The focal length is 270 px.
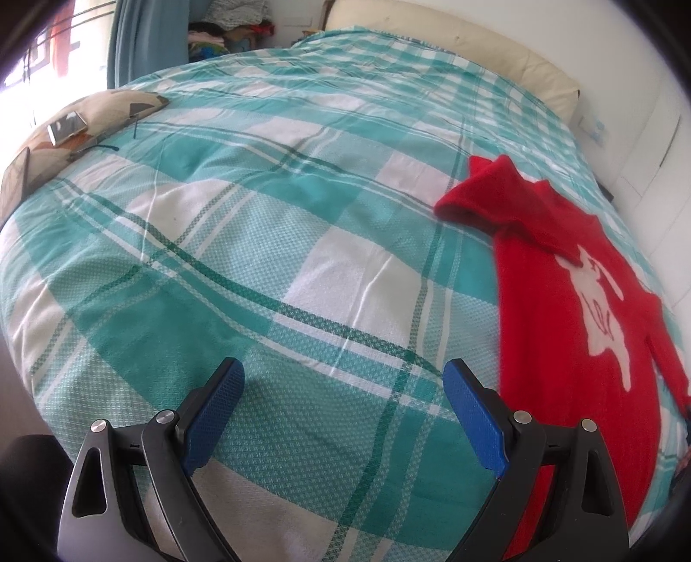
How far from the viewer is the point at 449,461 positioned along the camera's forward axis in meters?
0.10

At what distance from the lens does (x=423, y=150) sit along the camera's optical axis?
0.963 ft

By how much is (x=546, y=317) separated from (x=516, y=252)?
0.238 ft

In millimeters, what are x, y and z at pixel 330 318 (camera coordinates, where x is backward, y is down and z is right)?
(-144, 17, -6)

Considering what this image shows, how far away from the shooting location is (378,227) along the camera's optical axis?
20.1 centimetres

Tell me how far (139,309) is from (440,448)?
6.74 inches

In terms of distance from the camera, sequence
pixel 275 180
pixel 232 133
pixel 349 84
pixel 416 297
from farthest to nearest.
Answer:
pixel 349 84
pixel 232 133
pixel 275 180
pixel 416 297

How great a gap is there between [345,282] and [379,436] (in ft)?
0.29

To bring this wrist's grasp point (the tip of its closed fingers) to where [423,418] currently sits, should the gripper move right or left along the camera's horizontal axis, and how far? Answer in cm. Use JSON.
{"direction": "right", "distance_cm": 4.0}

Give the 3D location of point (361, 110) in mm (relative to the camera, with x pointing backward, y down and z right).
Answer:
(-351, -277, 30)

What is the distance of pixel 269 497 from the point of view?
0.08 m

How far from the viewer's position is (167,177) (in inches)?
8.35

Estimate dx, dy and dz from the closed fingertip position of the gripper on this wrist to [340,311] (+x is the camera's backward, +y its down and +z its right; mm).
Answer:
(-16, -21, -1)

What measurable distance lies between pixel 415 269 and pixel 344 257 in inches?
2.08

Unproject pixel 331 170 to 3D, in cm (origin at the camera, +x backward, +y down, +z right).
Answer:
(-24.6, -11.5, -1.1)

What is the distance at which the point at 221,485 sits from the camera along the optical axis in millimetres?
73

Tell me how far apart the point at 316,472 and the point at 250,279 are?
0.11 meters

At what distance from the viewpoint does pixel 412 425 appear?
11.4cm

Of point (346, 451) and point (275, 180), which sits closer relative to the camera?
point (346, 451)

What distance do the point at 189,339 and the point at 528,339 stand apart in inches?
8.40

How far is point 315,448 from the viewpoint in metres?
0.10

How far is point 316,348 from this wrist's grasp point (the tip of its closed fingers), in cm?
1.4

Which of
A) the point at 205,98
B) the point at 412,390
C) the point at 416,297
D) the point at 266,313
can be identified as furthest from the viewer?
the point at 205,98

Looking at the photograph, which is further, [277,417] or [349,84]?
[349,84]

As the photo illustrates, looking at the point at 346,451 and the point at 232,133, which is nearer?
the point at 346,451

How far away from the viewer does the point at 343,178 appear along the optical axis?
0.24m

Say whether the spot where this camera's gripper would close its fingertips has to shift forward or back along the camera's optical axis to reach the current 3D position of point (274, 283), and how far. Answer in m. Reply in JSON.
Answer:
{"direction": "forward", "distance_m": 0.023}
